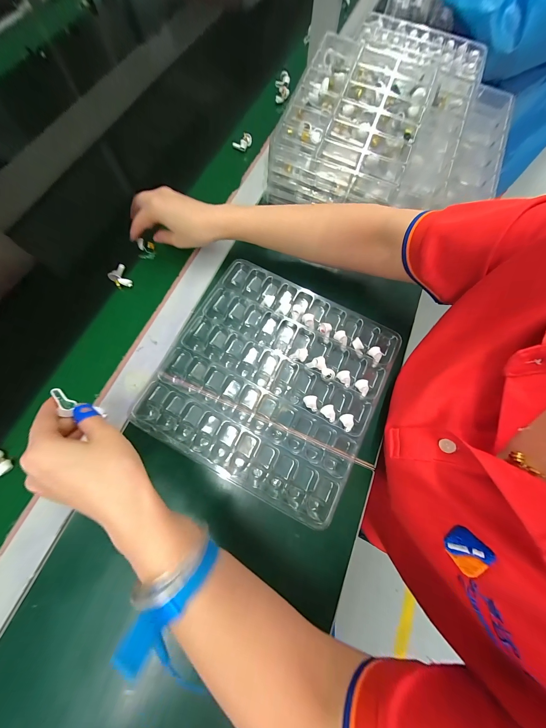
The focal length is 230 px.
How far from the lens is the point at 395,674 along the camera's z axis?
15.3cm

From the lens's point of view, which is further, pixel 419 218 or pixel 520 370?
pixel 419 218

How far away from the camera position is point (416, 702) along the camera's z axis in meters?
0.134

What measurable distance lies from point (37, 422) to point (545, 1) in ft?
3.596

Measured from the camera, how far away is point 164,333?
322 millimetres

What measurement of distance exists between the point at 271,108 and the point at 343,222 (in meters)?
0.479

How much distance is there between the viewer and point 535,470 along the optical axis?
153 mm

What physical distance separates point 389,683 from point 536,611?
9.9cm

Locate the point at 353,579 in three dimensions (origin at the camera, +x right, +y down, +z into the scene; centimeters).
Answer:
(20.3, 54.6, 58.9)

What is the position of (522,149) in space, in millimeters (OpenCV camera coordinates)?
(689, -592, 642)

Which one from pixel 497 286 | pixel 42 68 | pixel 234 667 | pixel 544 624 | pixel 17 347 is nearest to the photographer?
pixel 544 624

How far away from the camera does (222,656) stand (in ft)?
0.526

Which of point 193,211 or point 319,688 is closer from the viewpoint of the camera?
point 319,688

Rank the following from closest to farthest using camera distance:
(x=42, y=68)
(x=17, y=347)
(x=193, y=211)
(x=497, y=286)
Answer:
(x=497, y=286) → (x=193, y=211) → (x=17, y=347) → (x=42, y=68)

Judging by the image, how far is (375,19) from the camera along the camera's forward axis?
488 mm

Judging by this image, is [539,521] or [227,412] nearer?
[539,521]

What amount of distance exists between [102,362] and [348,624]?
29.88 inches

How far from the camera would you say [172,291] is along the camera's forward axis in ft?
1.116

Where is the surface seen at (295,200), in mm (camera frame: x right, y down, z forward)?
(34, -246, 350)

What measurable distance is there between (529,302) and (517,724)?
24.7 centimetres

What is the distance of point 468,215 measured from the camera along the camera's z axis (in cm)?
20.8

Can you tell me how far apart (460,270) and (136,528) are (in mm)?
356

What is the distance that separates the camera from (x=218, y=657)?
0.160 m
